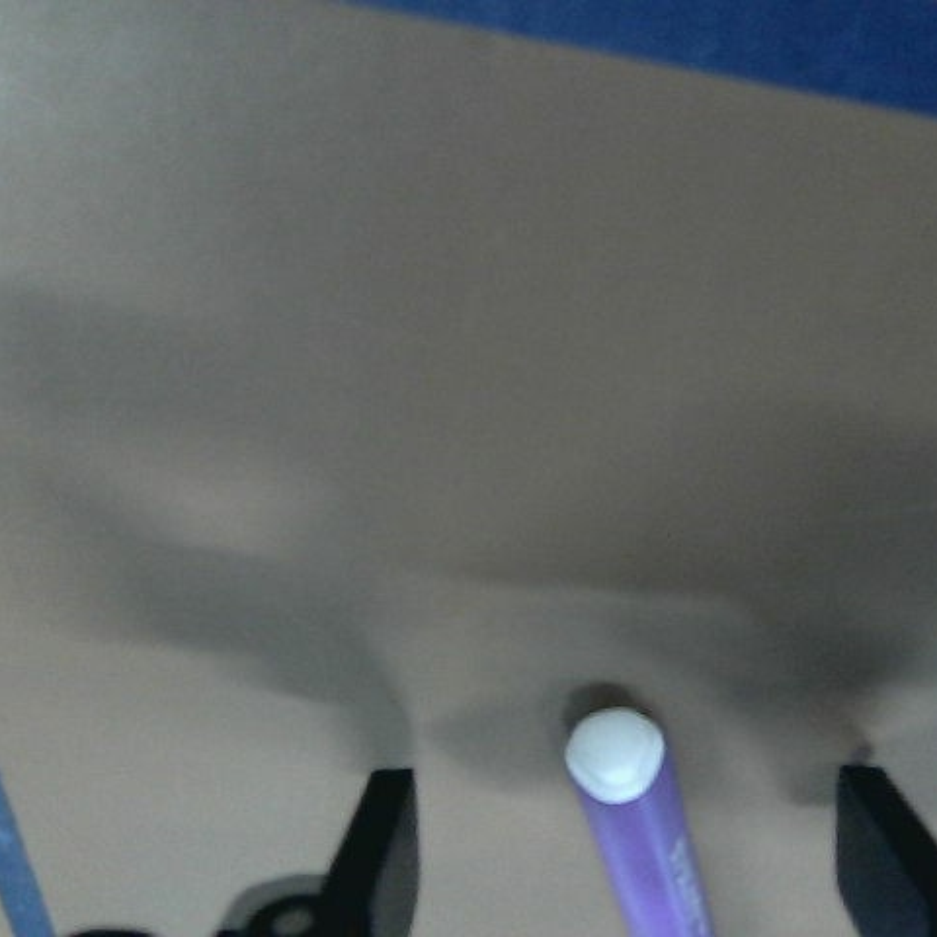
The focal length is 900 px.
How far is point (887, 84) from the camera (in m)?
0.09
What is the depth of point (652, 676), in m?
0.14
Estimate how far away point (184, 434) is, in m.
0.12
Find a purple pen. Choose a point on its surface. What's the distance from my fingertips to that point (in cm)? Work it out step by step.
Where the fingertips would meet: at (633, 796), depth ≈ 16.0 cm
Purple pen: at (621, 766), depth ≈ 13.5 cm
Forward = object depth − fingertip depth = 13.5 − 16.0 = -2.5 cm
Right of the fingertips ≈ -0.4 cm
Down from the fingertips ≈ -1.4 cm
Straight-line distance = √(forward² + right² + down²) = √((-2.5)² + (-0.4)² + (-1.4)²) = 2.9 cm
